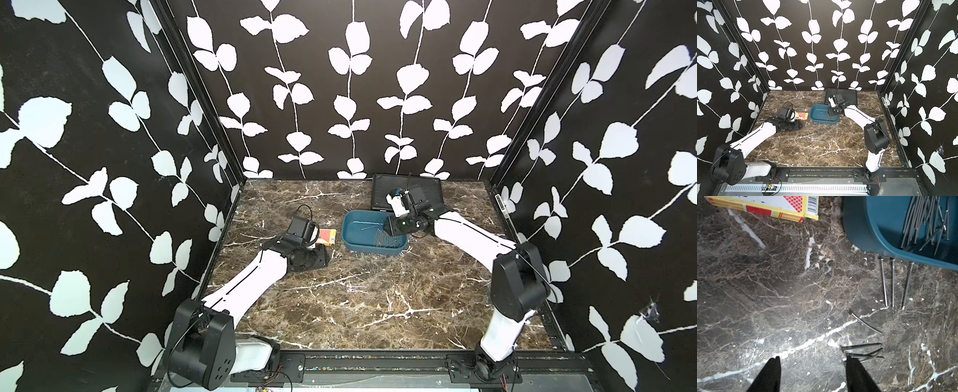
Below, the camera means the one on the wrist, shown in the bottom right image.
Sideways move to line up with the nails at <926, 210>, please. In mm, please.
Close to 188 mm right.

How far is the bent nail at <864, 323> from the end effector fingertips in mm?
Close to 143 mm.

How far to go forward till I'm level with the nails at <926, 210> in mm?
The nails at <926, 210>: 206 mm.

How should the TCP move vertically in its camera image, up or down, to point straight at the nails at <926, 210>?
Shift up, then it points at the nails at <926, 210>.

